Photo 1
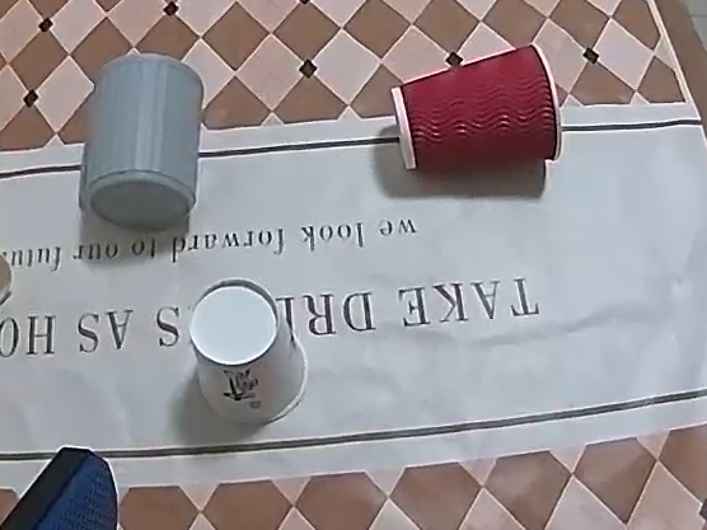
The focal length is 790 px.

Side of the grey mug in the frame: left.
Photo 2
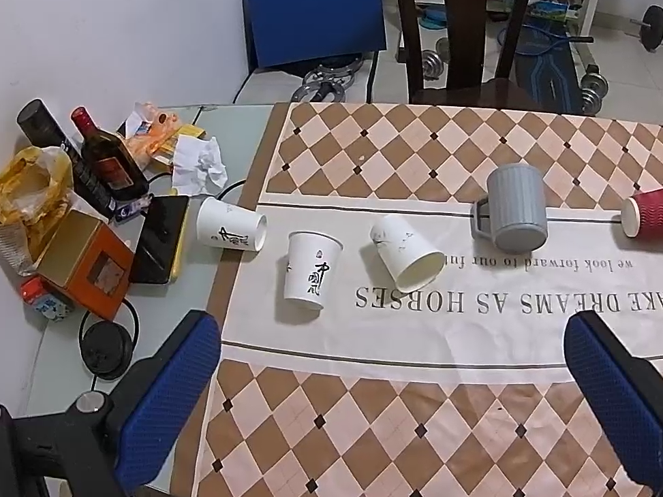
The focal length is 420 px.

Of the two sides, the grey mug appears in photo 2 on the right.
